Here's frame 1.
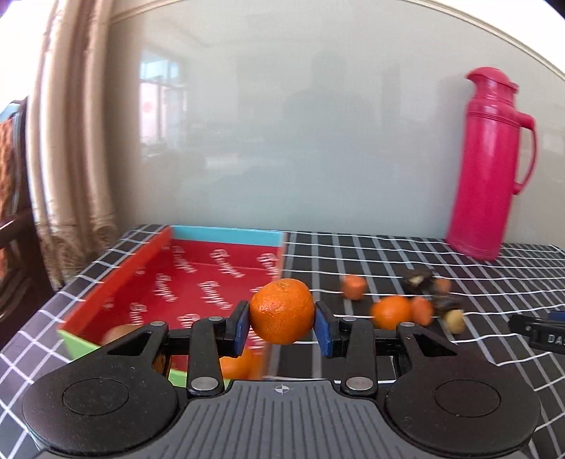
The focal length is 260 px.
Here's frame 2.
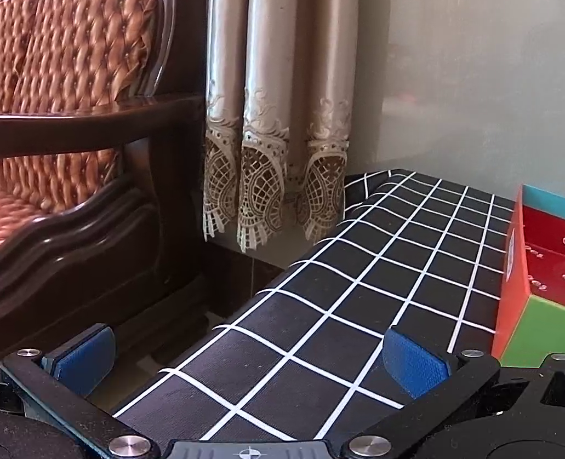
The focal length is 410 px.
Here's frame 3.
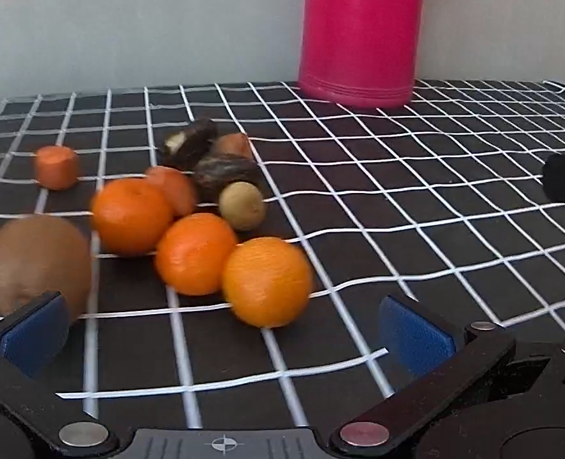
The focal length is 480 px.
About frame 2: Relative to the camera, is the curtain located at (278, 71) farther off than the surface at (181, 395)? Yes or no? Yes.
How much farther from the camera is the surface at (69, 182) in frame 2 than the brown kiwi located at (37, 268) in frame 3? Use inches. 19.9 inches.
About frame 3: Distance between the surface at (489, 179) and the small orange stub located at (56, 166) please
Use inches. 12.9 inches.
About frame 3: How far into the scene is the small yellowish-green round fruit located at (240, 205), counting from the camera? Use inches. 10.6 inches.
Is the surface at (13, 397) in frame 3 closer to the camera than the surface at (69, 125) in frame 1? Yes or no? Yes.
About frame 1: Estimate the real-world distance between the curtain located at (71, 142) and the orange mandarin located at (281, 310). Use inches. 23.3 inches.
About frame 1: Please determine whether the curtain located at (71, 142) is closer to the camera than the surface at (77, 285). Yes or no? No.
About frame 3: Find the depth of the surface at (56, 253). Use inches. 7.1 inches.
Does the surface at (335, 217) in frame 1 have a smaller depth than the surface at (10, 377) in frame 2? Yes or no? No.
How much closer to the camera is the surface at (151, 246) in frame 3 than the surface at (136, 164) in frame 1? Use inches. 11.5 inches.
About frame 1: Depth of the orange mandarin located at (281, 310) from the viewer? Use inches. 4.7 inches.
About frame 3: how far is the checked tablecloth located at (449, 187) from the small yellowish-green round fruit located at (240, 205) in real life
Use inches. 6.8 inches.
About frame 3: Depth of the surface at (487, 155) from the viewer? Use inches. 16.0 inches.
